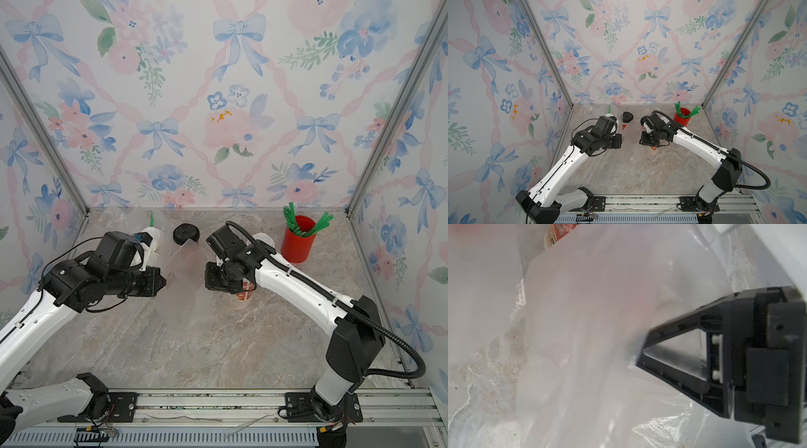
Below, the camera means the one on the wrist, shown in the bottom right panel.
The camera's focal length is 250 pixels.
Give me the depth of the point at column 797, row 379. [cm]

15 centimeters, roughly.

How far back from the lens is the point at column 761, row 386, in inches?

Approximately 6 inches.

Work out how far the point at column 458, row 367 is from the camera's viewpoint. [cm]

That's 26 centimeters.

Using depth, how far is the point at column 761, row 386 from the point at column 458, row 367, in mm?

That's roughly 295 millimeters.

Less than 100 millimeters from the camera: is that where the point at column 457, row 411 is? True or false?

false

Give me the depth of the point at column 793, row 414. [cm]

Roughly 15 centimeters.

